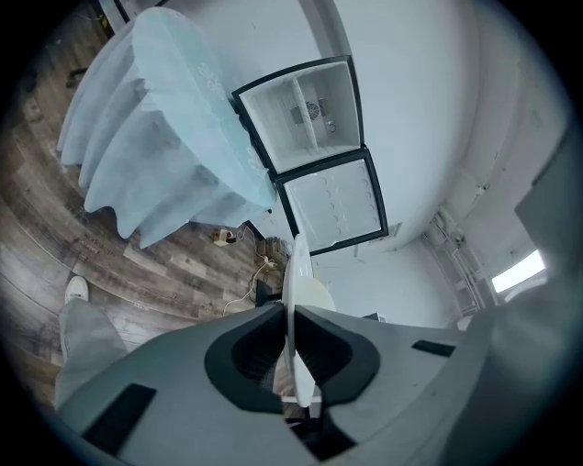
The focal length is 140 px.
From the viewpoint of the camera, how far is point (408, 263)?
2183mm

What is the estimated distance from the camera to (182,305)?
65.5 centimetres

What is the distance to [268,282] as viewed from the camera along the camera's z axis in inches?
71.60

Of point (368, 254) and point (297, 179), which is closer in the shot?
point (297, 179)

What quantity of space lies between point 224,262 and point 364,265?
2.486 m

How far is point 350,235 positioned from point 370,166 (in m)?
0.319

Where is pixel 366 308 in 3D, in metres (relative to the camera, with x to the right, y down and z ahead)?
(1.306, 1.317, 2.054)

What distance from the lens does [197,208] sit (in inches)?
12.42

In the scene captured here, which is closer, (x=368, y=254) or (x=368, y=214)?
(x=368, y=214)

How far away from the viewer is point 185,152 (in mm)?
181

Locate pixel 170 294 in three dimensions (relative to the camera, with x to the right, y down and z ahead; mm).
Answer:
(-699, 358, 607)

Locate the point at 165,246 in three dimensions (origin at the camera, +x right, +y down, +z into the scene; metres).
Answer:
(-0.761, 0.080, 0.666)

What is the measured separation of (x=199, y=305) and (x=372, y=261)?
9.227 ft

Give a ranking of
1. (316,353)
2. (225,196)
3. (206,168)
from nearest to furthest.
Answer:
(316,353) → (206,168) → (225,196)

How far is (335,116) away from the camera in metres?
0.577

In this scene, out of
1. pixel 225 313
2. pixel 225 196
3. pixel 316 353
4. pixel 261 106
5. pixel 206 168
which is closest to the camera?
pixel 316 353

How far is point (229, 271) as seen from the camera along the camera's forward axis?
1.195m

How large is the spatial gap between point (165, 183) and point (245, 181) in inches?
7.98

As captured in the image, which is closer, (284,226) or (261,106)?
(261,106)

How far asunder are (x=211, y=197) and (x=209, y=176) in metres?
0.063

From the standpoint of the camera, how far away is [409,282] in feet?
6.528

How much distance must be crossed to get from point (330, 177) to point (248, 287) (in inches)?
52.12

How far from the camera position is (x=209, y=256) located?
101.1 centimetres
